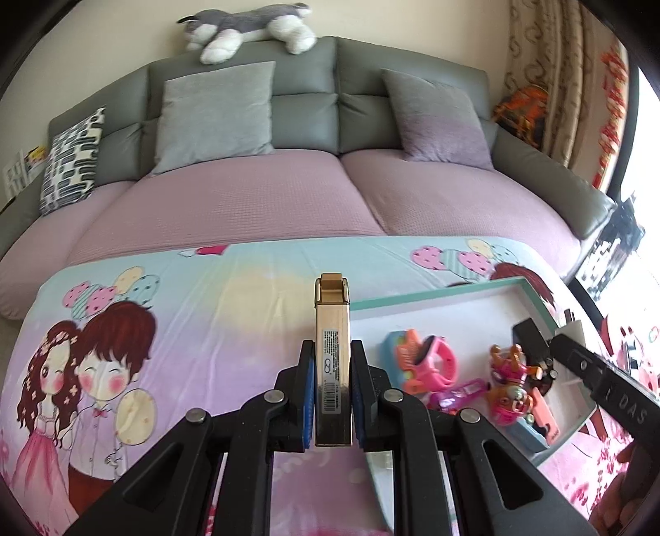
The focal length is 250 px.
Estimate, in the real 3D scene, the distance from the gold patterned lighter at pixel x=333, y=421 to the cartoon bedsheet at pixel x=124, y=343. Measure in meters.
0.285 m
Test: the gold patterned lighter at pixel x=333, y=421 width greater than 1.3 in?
no
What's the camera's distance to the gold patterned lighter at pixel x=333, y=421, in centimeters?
9.3 cm
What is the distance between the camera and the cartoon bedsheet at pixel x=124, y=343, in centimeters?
22.8 cm
